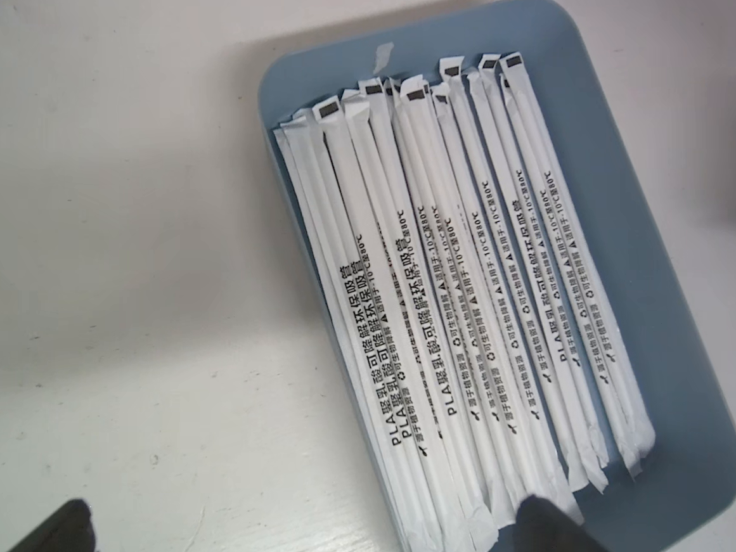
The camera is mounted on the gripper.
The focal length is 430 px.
Input: How far are the smooth grey-blue storage box @ (596, 168) and the point at (376, 196) from each other?
(A) 0.059 metres (B) 0.129 metres
Output: B
Input: camera to the point at (330, 117) distance pls
(A) 0.131 metres (B) 0.412 metres (C) 0.233 metres (D) 0.730 metres
Output: C
Input: In this picture, how far from the camera is the smooth grey-blue storage box @ (596, 168)?
(A) 0.151 metres (B) 0.087 metres (C) 0.455 metres (D) 0.262 metres
Output: D
